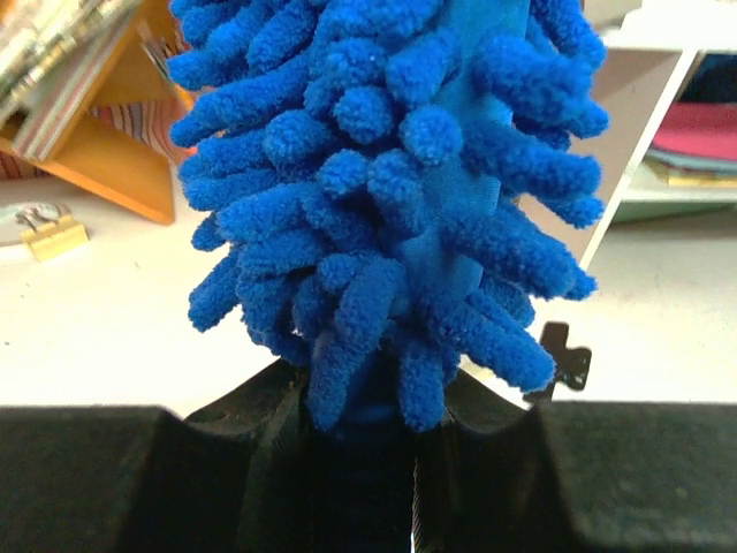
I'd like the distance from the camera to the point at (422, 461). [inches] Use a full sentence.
From where the picture was taken, the point at (422, 461) is about 4 in away.
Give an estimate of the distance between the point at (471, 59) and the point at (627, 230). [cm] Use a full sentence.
Measured point to point, the point at (471, 59) and the point at (627, 230) are 59 cm apart.
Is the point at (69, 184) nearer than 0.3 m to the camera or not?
No
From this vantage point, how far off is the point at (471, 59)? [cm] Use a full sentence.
Along the camera's viewing axis, the point at (471, 59) is 7 cm out.
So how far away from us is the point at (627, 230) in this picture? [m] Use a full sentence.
Relative to the camera, the point at (627, 230) sits at a depth of 0.57 m.
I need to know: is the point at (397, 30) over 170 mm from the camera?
No
